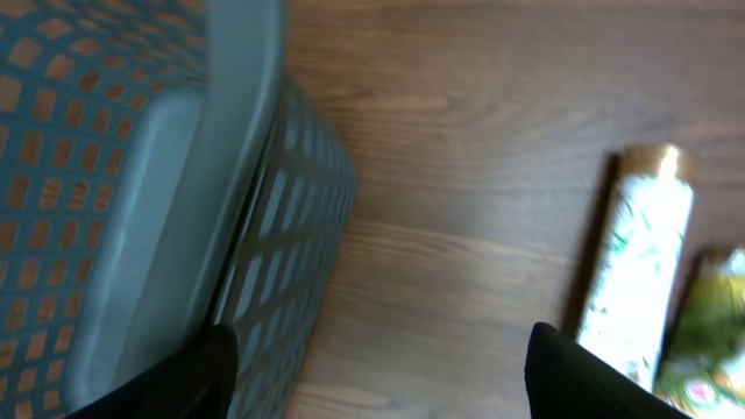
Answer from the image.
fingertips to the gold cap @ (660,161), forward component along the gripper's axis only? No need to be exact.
Around 19 cm.
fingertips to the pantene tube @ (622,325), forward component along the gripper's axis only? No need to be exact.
Around 14 cm.
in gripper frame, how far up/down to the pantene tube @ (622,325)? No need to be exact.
Down 13 cm.
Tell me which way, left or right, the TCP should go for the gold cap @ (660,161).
Right.
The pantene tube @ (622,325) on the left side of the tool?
No.
